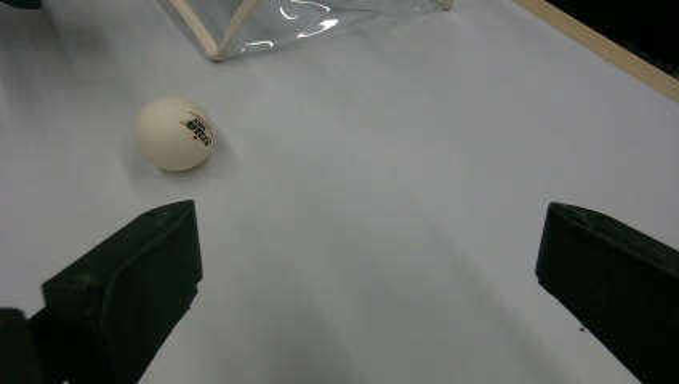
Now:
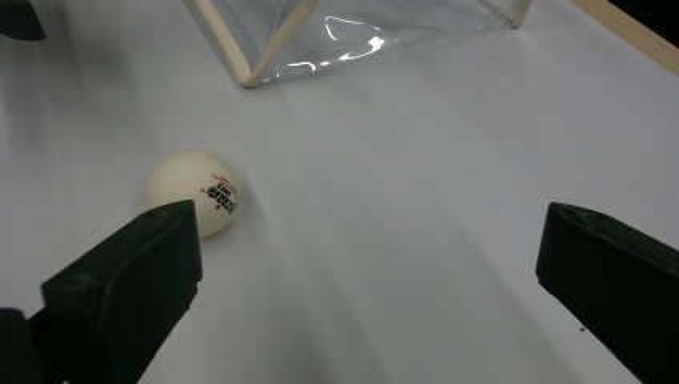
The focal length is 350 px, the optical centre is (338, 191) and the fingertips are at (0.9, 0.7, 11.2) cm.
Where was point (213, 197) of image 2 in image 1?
[191, 129]
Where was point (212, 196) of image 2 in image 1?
[190, 127]
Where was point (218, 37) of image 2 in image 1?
[187, 22]
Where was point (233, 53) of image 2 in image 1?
[200, 33]
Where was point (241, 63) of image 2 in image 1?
[208, 41]
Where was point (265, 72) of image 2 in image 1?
[229, 48]
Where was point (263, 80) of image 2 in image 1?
[229, 55]
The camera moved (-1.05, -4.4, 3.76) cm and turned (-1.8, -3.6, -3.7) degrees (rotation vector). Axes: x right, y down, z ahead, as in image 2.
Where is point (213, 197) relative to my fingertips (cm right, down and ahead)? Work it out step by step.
In image 1: (191, 129)
Lens distortion: small
Corrected for the turn = (191, 129) rotated by (1.8, 3.6, 3.7) degrees = (220, 111)
Shift in y = 111 - 197 = -86 px
Pixels from centre = 111 - 191 = -80 px
Depth = (focal length · move down - pixels from centre · move ahead) / shift = (350 · (-4.4) - (-80) · 3.76) / (-86) = (-1540 - (-300.8)) / (-86) = -1239.2 / (-86) = 14.4 cm
Right of the camera = (x - centre x) · depth / focal length = (213 - 338) · 14.4 / 350 = -5.1 cm
Down from the camera = (y - centre y) · depth / focal length = (197 - 191) · 14.4 / 350 = 0.2 cm
Offset = (right, down, depth) - fingertips = (-5.1, 0.2, 14.4) - (0.9, 0.7, 11.2) = (-6.0, -0.5, 3.2) cm
Between the fingers? no
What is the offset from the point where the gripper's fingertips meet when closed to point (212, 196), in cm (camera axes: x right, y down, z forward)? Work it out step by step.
In image 1: (190, 127)
Lens distortion: small
Corrected for the turn = (190, 127) rotated by (1.8, 3.6, 3.7) degrees = (219, 109)
Shift in y = 109 - 196 = -87 px
Pixels from centre = 109 - 191 = -82 px
Depth = (focal length · move down - pixels from centre · move ahead) / shift = (350 · (-4.4) - (-82) · 3.76) / (-87) = (-1540 - (-308.32)) / (-87) = -1231.68 / (-87) = 14.2 cm
Right of the camera = (x - centre x) · depth / focal length = (212 - 338) · 14.2 / 350 = -5.1 cm
Down from the camera = (y - centre y) · depth / focal length = (196 - 191) · 14.2 / 350 = 0.2 cm
Offset = (right, down, depth) - fingertips = (-5.1, 0.2, 14.2) - (0.9, 0.7, 11.2) = (-6.0, -0.5, 3.0) cm
Between the fingers? no
